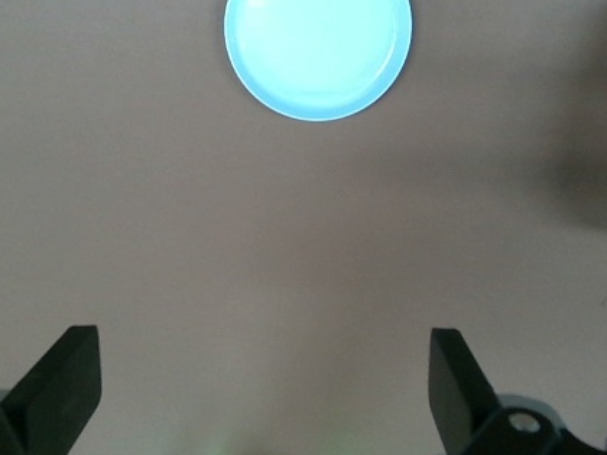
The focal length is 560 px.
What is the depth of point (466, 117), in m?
0.59
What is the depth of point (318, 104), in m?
0.58
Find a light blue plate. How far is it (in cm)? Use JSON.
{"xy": [318, 5], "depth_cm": 56.2}
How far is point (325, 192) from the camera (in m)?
0.62
